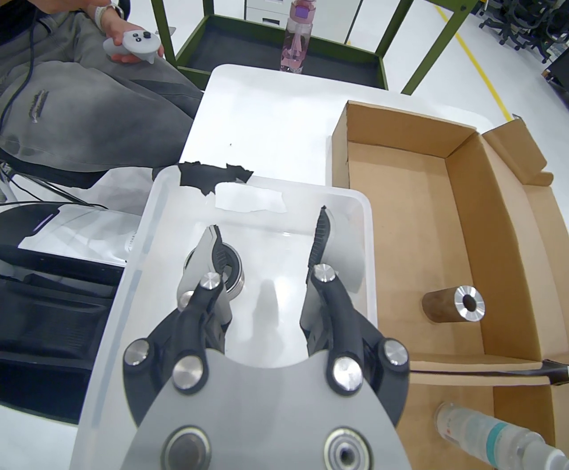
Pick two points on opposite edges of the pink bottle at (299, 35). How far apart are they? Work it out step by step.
Physical size ≈ 7.4 cm
Endpoints: (284, 32), (309, 37)
Apparent size = √((309 - 284)² + (37 - 32)²) = 25 px
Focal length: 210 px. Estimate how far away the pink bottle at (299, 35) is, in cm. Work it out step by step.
Depth = focal length × physical size / apparent size = 210 × 7.4 / 25 = 62.2 cm
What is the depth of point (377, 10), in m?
1.966
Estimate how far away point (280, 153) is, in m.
0.337
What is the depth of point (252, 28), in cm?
72.8
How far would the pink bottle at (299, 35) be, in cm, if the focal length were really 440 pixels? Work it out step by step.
Depth = focal length × physical size / apparent size = 440 × 7.4 / 25 = 130.2 cm
